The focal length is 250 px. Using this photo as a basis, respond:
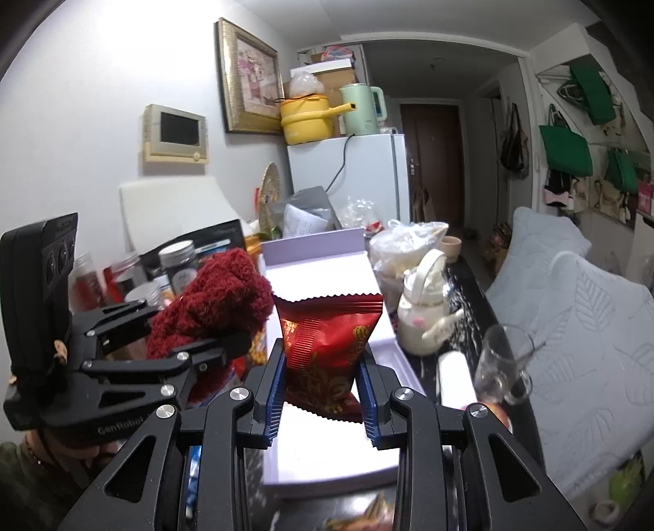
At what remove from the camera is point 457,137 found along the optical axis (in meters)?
2.891

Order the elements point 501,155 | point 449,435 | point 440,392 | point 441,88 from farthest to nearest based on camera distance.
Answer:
point 441,88 → point 501,155 → point 440,392 → point 449,435

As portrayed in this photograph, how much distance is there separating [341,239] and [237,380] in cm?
35.1

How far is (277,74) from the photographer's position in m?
0.930

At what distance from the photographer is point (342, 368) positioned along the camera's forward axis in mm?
98

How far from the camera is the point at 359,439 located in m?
0.306

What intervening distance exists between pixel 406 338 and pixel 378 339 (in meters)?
0.058

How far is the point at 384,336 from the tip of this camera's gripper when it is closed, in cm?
31.8

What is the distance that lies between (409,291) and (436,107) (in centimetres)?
380.6

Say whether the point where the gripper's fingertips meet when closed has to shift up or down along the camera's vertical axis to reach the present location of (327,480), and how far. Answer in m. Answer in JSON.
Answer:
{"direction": "down", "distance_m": 0.187}

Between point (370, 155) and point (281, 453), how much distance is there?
1.028 metres

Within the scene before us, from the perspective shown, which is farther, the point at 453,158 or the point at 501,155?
the point at 453,158

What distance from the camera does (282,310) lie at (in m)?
0.114

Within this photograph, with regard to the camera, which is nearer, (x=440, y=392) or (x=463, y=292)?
(x=440, y=392)

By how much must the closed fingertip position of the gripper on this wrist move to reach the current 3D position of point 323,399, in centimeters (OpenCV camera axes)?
(0.0, 1.7, -2.6)

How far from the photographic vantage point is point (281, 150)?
1116mm

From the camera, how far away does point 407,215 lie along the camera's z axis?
1026 millimetres

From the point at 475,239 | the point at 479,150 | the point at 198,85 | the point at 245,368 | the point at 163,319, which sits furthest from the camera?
the point at 475,239

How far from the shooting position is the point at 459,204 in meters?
3.331

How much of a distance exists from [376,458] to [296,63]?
187.9cm

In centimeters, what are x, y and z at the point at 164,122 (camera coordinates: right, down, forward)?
(-38.6, -38.4, 43.9)

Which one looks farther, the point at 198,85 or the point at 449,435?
the point at 198,85

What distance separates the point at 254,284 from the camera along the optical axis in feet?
0.491

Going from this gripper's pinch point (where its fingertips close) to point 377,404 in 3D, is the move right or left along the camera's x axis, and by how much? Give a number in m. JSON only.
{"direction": "right", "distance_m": 0.017}

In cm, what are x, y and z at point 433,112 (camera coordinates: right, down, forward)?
(164.2, -244.5, 284.0)

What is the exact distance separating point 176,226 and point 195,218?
68 mm

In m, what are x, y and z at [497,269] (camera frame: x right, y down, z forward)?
(1.604, -0.087, 1.898)
